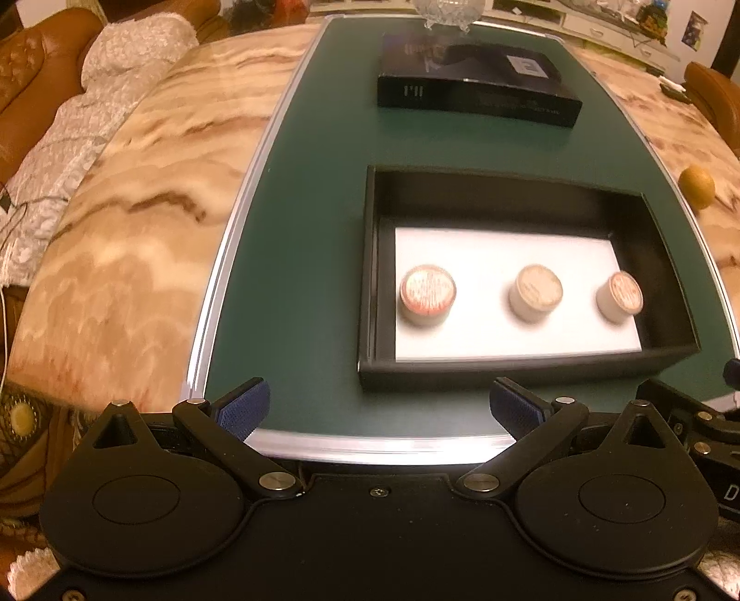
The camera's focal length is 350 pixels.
[request] what is distance of point (575,217) to the camera
Reply in plain English.
[reply] Looks like 29.2 cm.
[request] Distance of point (464,84) relative to point (575,217)? Reply in plain English.
[reply] About 21.5 cm apart.
[request] Determine the distance from point (314,311) to point (529,310). Reply in plain English.
[reply] About 16.7 cm.
[request] Say the depth of point (189,193). Reply in plain English.
[reply] It's about 35.5 cm away.
[request] How far away does point (464,84) sit from the point where this was shot? Reply in plain English.
[reply] It's 35.9 cm away.
